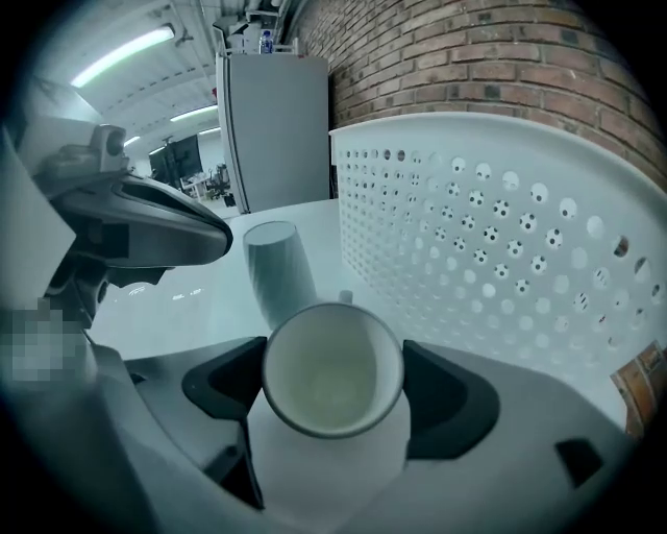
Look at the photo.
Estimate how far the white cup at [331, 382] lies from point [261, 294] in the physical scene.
4.4 inches.
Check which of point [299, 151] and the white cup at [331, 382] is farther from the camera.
Point [299, 151].
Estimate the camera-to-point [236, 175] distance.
25.6 inches.
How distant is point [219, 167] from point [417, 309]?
224.4 inches.
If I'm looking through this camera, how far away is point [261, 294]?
5.9 inches.
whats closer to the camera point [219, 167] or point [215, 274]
Point [215, 274].
